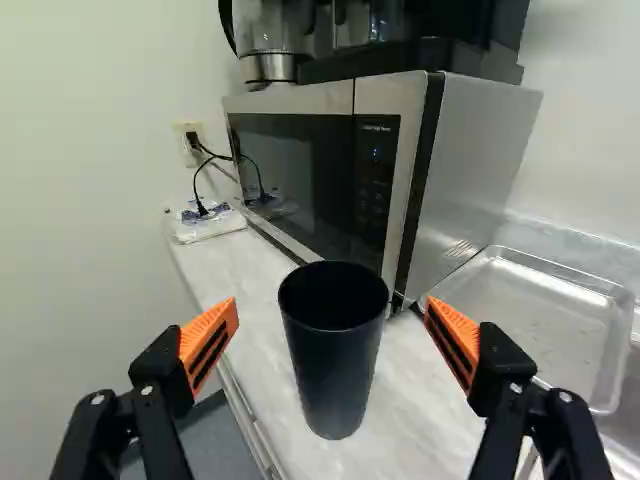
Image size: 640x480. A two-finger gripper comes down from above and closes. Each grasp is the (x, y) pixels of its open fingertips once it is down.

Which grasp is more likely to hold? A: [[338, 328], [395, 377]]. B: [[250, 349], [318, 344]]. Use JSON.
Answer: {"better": "A", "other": "slips"}

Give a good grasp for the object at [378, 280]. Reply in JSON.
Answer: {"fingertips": [[277, 347], [395, 336]]}

